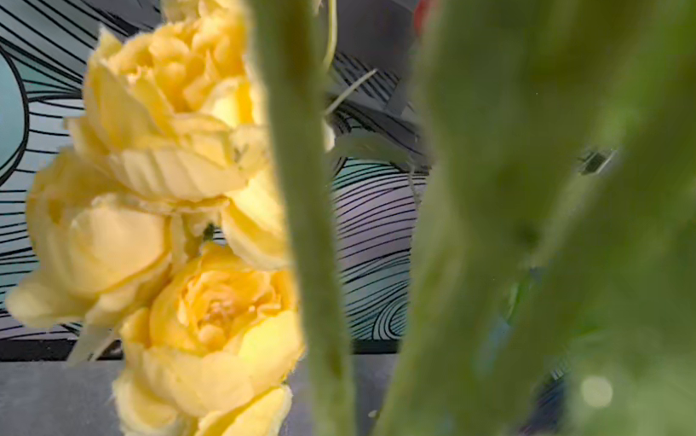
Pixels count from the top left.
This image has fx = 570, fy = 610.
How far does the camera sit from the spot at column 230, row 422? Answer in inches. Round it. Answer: 5in
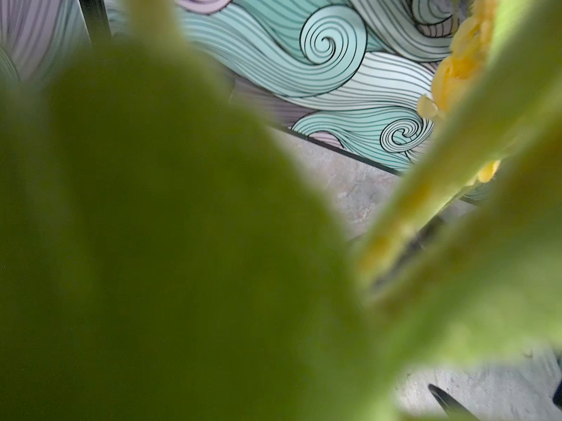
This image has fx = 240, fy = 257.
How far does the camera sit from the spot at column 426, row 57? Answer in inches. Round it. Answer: 19in
